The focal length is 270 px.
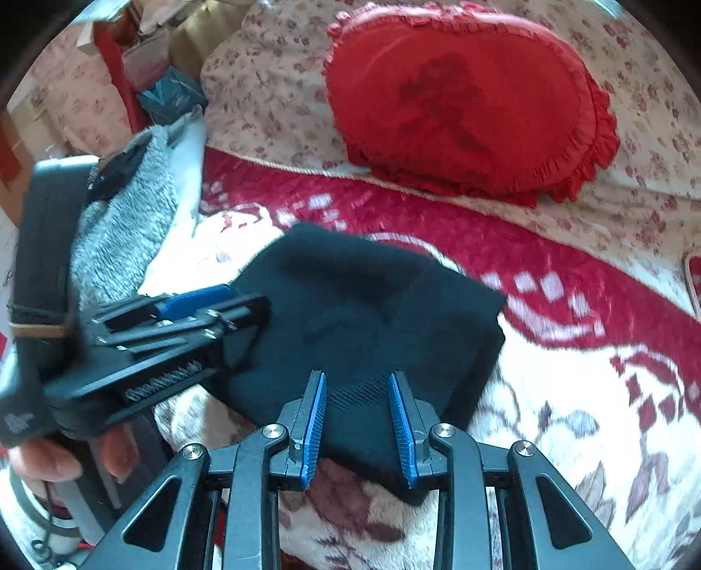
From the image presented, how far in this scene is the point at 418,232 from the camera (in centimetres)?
24.9

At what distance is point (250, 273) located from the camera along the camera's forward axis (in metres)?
0.204

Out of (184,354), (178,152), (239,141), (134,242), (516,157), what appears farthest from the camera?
(239,141)

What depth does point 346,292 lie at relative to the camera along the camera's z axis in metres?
0.168

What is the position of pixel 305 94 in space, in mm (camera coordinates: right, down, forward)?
(-94, -433, 408)

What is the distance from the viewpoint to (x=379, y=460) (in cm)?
10.8

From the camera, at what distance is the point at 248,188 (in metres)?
0.405

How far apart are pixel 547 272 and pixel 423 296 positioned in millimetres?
143

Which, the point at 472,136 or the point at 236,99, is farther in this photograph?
the point at 236,99

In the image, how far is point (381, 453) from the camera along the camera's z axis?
11.0cm

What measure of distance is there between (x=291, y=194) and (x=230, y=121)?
42.2cm

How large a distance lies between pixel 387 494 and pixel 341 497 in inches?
1.27

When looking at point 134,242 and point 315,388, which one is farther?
point 134,242

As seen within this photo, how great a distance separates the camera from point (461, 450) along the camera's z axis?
0.217 ft

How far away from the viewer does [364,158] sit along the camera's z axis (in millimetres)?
392

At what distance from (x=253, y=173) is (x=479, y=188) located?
1.210ft

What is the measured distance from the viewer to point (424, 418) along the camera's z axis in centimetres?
8.7

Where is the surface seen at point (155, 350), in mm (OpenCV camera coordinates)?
(-83, 17, 91)

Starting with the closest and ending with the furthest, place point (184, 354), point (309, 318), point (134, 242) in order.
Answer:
point (184, 354) → point (309, 318) → point (134, 242)

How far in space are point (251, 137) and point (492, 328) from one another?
61.7 centimetres

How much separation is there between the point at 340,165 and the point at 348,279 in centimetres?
38.6

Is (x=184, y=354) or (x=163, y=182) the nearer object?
(x=184, y=354)

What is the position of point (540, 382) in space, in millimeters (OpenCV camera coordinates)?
(130, 50, 149)
